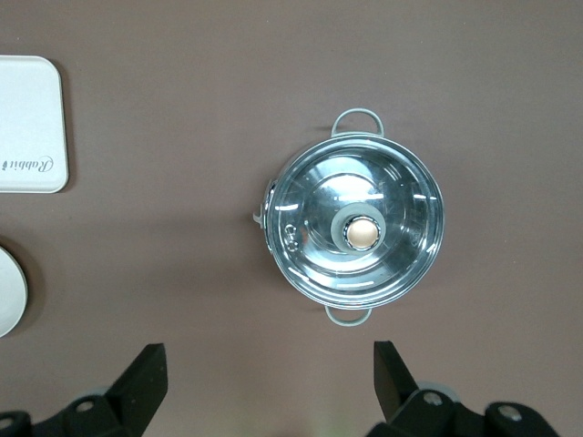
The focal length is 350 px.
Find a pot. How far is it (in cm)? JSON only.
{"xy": [355, 232], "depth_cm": 45.1}
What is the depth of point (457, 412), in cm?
10.0
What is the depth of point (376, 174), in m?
0.55
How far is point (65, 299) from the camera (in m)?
0.64
